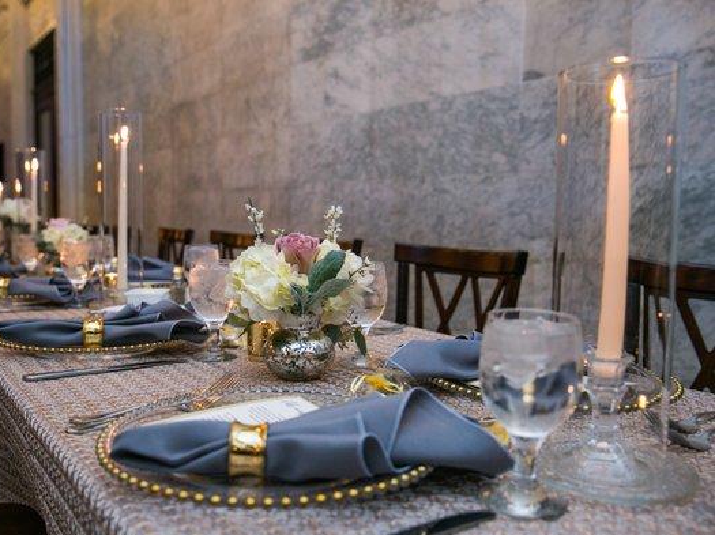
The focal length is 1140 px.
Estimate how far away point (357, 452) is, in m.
0.981
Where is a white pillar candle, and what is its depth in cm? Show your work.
Location: (616, 232)
Edge pixels: (610, 357), (621, 76)
Span in the image = √((621 - 610)² + (357 - 76)²) = 281 px
Actual span ≈ 27.3 cm
Depth = focal length × actual span / span in the image = 1140 × 27.3 / 281 = 110.8 cm
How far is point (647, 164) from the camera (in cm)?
112.4
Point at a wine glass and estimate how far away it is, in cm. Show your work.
Location: (529, 394)
Edge pixels: (523, 516), (534, 309)
Span in the image = √((534 - 523)² + (516 - 309)²) = 207 px
Actual span ≈ 17.8 cm
Depth = focal length × actual span / span in the image = 1140 × 17.8 / 207 = 98.0 cm
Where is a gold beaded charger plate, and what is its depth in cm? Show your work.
Location: (249, 485)
Edge pixels: (97, 449), (424, 477)
Span in the image = √((424 - 97)² + (477 - 449)²) = 328 px
Actual span ≈ 28.7 cm
Depth = focal length × actual span / span in the image = 1140 × 28.7 / 328 = 99.8 cm
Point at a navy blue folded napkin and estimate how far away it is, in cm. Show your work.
Location: (328, 443)
Edge pixels: (110, 454), (492, 437)
Span in the image = √((492 - 110)² + (454 - 437)²) = 382 px
Actual span ≈ 34.1 cm
Depth = focal length × actual span / span in the image = 1140 × 34.1 / 382 = 101.8 cm
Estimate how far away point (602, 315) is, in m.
1.119
